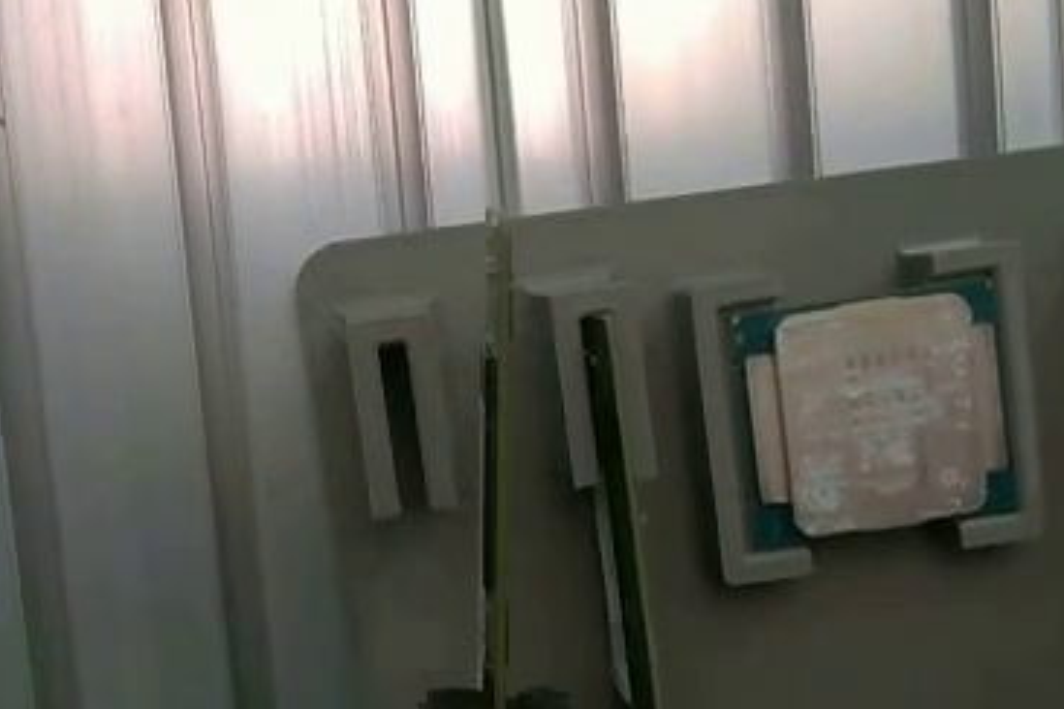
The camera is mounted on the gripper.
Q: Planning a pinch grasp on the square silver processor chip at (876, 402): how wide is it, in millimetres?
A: 47
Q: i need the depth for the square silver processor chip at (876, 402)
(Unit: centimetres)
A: 21.4
